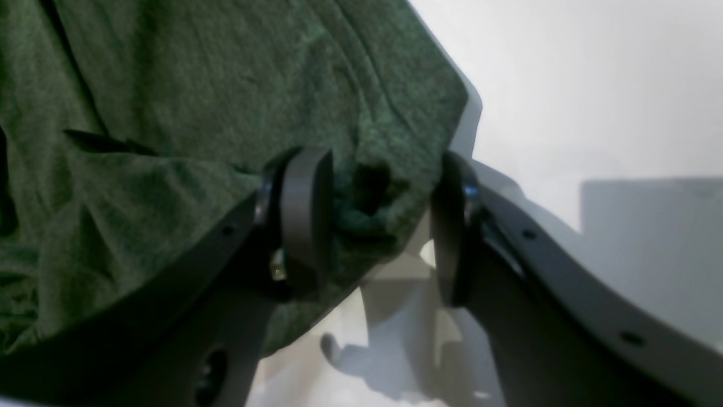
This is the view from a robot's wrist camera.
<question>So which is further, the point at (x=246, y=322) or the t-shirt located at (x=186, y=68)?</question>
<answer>the t-shirt located at (x=186, y=68)</answer>
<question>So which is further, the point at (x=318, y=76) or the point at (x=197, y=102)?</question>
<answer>the point at (x=197, y=102)</answer>
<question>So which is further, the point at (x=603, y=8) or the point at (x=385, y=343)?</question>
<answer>the point at (x=385, y=343)</answer>
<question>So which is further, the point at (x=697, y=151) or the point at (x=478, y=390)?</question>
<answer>the point at (x=478, y=390)</answer>
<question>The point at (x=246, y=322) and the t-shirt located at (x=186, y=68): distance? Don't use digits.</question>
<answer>eleven centimetres</answer>
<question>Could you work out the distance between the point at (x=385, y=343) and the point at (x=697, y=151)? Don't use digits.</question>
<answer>eleven centimetres</answer>
